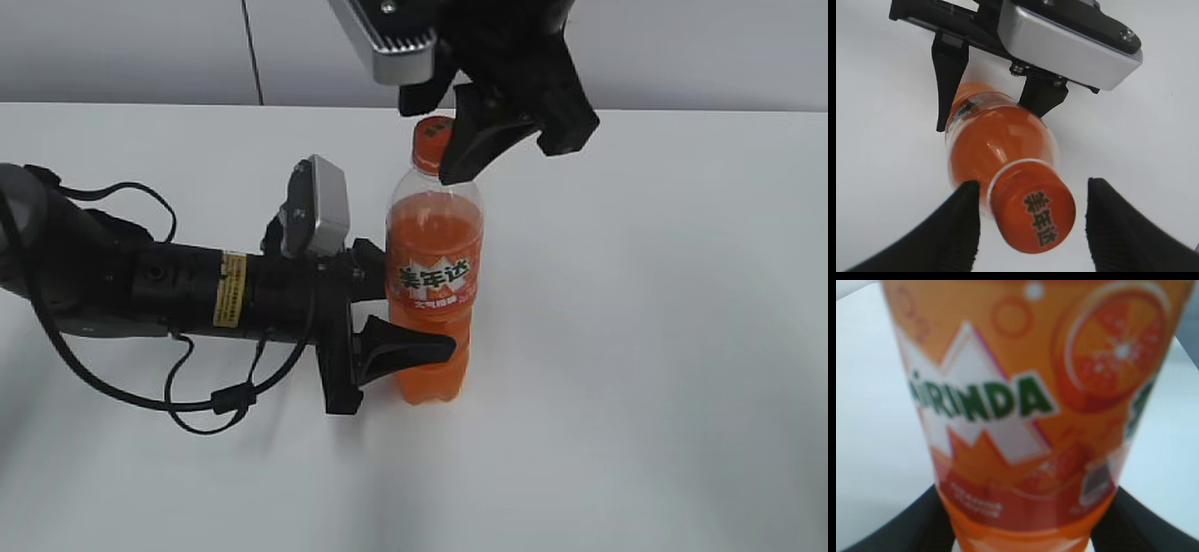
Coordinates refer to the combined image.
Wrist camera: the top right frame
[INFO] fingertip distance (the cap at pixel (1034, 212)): 10 mm
